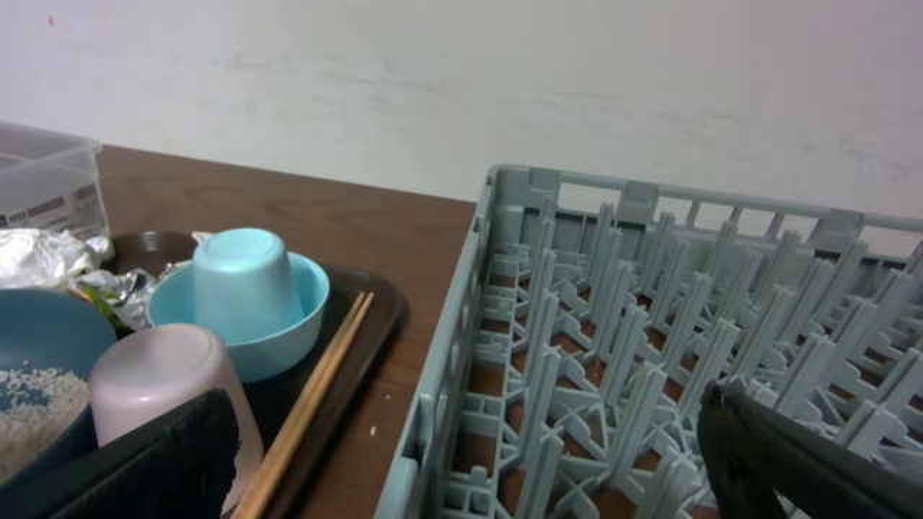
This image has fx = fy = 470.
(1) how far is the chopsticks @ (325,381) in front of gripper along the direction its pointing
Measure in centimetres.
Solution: ~17.9 centimetres
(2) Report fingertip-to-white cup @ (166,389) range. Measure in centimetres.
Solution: ~17.0 centimetres
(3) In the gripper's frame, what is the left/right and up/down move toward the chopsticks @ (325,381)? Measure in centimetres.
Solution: 9.0 centimetres left, 13.5 centimetres down
